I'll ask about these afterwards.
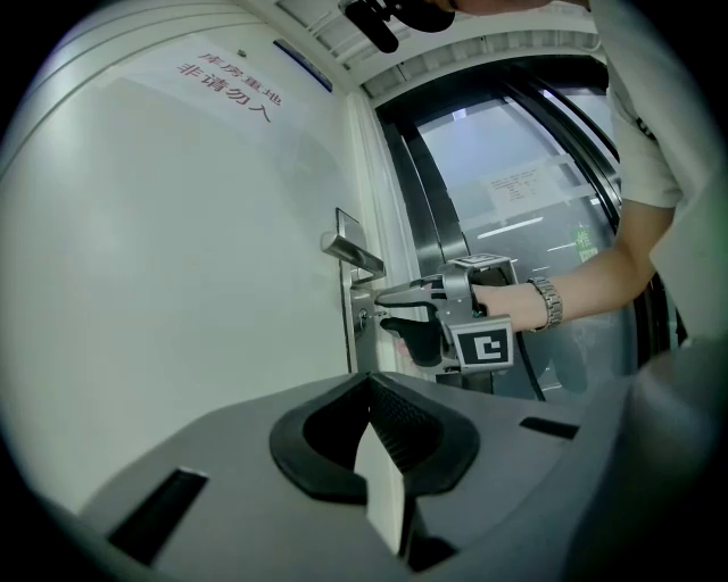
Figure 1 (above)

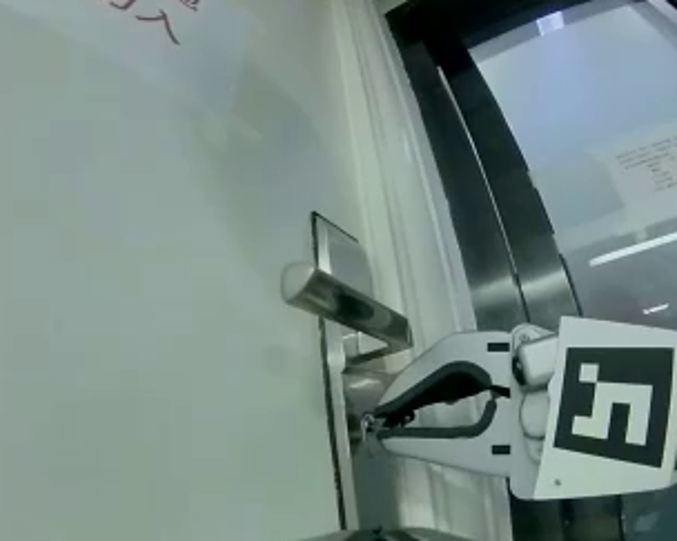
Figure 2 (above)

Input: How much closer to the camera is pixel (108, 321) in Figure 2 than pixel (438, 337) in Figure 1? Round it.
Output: 0.04 metres
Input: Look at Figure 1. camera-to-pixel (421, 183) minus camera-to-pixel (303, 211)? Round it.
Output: Approximately 0.53 metres
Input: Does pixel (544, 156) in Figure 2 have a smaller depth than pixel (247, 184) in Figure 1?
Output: No
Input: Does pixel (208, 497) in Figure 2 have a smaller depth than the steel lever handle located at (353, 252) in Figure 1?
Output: Yes
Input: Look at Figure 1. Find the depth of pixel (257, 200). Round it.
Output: Approximately 0.17 metres
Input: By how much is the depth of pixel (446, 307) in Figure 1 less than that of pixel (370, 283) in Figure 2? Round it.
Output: 0.18 metres
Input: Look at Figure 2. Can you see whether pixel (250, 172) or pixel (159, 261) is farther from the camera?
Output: Pixel (250, 172)
